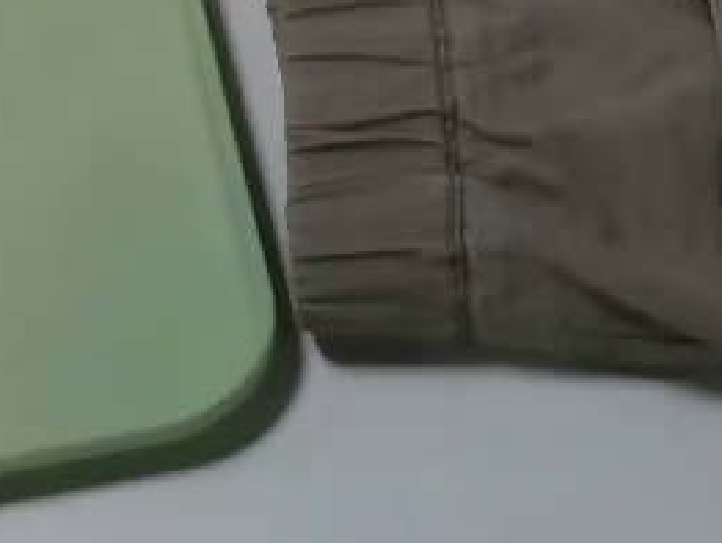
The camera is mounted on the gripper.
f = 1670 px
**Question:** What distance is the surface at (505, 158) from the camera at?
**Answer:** 413 millimeters

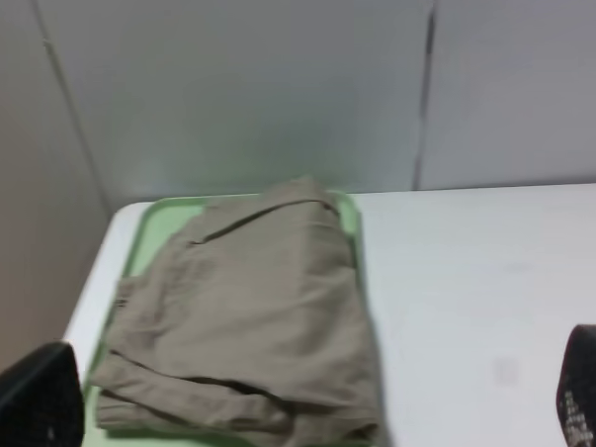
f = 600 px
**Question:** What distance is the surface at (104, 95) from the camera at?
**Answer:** 702 millimeters

